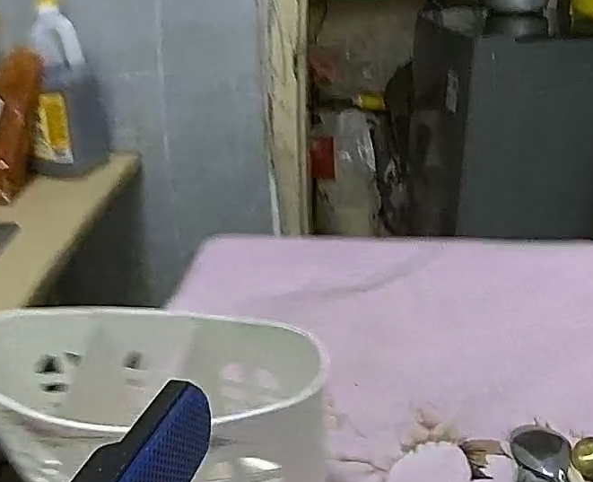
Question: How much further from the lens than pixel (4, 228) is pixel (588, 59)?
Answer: 17.3 inches more distance.

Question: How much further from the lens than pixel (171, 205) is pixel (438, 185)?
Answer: 20.8 inches more distance.

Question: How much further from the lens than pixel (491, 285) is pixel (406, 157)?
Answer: 48.5 inches more distance.

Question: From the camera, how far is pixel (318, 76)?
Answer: Estimated at 67.8 inches.

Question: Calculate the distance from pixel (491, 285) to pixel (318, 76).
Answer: Somewhere around 54.0 inches.

